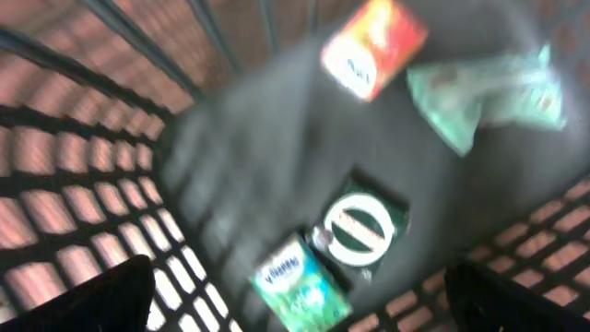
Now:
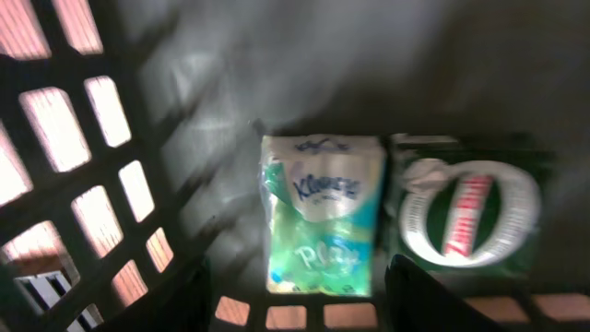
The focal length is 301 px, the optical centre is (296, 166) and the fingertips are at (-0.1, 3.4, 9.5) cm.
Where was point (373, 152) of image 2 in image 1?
[295, 240]
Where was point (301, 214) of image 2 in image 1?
[279, 288]
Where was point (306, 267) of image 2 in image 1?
[303, 314]
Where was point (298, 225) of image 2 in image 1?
[281, 294]
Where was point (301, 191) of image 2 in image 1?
[271, 280]
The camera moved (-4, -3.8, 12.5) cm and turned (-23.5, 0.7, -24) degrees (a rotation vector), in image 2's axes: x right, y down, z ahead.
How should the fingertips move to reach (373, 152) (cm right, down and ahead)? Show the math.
Match in image 1: (295, 240)
Lens distortion: small
Corrected for the turn = (295, 240) rotated by (23.5, -0.7, 24) degrees = (287, 111)
Shift in x = 287 − 373 = -86 px
Pixels from centre = 287 − 296 = -9 px
Depth = (focal length × move right − pixels from centre × move ahead) / shift = (301 × (-4) − (-9) × 12.5) / (-86) = (-1204 − (-112.5)) / (-86) = -1091.5 / (-86) = 12.7 cm
Right of the camera = (x − centre x) × depth / focal length = (373 − 296) × 12.7 / 301 = 3.2 cm
Down from the camera = (y − centre y) × depth / focal length = (152 − 166) × 12.7 / 301 = -0.6 cm
From the fingertips = (right, down, depth) − fingertips = (3.2, -0.6, 12.7) − (-0.1, 3.4, 9.5) = (3.3, -4.0, 3.2) cm
Is that point where the fingertips would close? no
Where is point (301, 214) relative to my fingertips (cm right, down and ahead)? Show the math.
Match in image 1: (279, 288)
Lens distortion: small
Corrected for the turn = (279, 288) rotated by (23.5, -0.7, 24) degrees = (256, 145)
Shift in y = 145 − 214 = -69 px
Pixels from centre = 145 − 166 = -21 px
Depth = (focal length × move down − pixels from centre × move ahead) / shift = (301 × (-3.8) − (-21) × 12.5) / (-69) = (-1143.8 − (-262.5)) / (-69) = -881.3 / (-69) = 12.8 cm
Right of the camera = (x − centre x) × depth / focal length = (301 − 296) × 12.8 / 301 = 0.2 cm
Down from the camera = (y − centre y) × depth / focal length = (214 − 166) × 12.8 / 301 = 2.0 cm
From the fingertips = (right, down, depth) − fingertips = (0.2, 2.0, 12.8) − (-0.1, 3.4, 9.5) = (0.3, -1.4, 3.3) cm
Is that point where the fingertips would close? no
